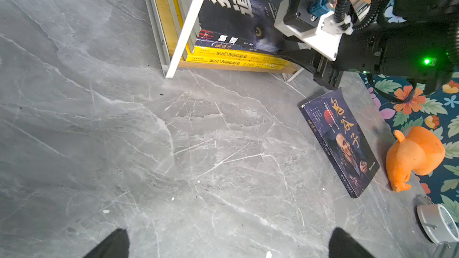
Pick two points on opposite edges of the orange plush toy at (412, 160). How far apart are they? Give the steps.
Physical size ≈ 11.8 cm
Edge pixels: (397, 140), (424, 175)
Apparent size = sqrt((424 - 397)^2 + (175 - 140)^2) = 44 px
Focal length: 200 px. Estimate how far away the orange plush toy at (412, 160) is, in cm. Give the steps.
Distance from the camera = focal length * physical size / apparent size = 200 * 11.8 / 44 = 53.6 cm
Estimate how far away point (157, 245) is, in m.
0.224
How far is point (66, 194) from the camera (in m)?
0.203
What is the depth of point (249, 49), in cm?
33.1
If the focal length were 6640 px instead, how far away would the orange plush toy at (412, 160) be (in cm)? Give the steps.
Distance from the camera = focal length * physical size / apparent size = 6640 * 11.8 / 44 = 1780.7 cm
